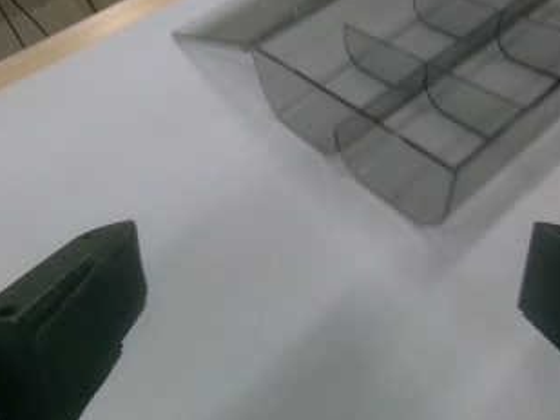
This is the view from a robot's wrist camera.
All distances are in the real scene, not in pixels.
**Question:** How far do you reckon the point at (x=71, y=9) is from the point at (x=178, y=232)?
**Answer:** about 134.7 cm

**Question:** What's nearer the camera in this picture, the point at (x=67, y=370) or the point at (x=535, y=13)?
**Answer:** the point at (x=67, y=370)

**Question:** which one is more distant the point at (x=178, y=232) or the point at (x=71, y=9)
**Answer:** the point at (x=71, y=9)

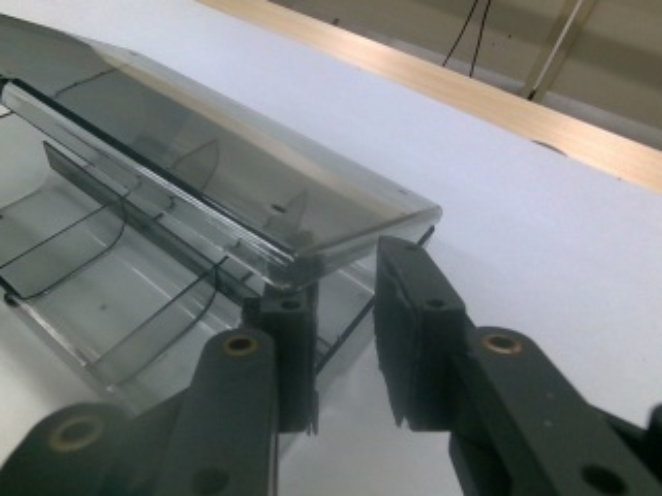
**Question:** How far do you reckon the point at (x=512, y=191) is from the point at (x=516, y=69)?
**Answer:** about 122.5 cm

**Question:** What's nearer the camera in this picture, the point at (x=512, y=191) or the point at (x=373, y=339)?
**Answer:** the point at (x=373, y=339)

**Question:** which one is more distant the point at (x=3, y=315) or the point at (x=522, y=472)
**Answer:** the point at (x=3, y=315)

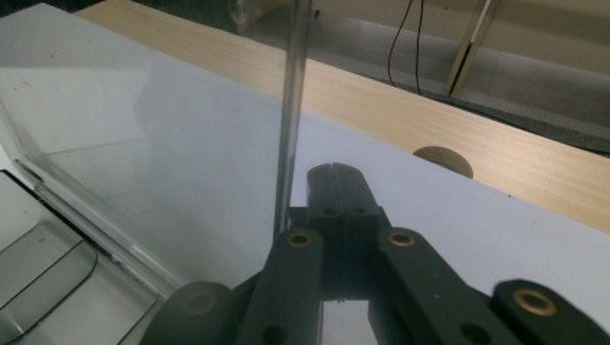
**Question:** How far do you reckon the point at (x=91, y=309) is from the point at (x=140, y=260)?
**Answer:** about 5.6 cm

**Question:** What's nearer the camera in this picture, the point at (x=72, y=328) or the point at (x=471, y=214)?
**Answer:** the point at (x=72, y=328)

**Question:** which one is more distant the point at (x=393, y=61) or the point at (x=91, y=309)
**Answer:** the point at (x=393, y=61)

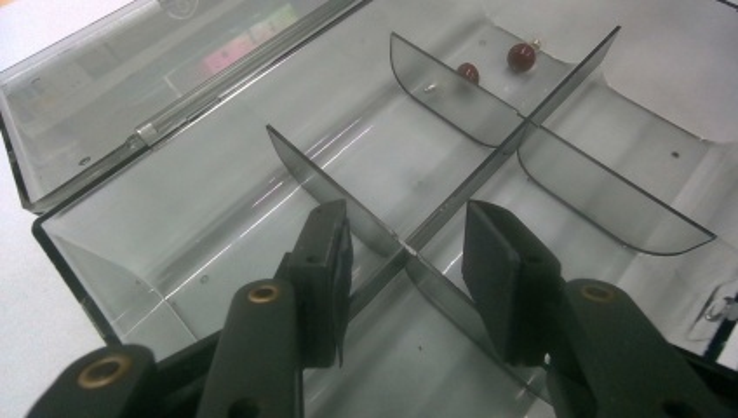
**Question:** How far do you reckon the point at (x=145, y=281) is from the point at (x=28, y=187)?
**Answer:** about 6.6 cm

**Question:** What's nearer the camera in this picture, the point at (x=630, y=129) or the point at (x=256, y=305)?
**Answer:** the point at (x=256, y=305)

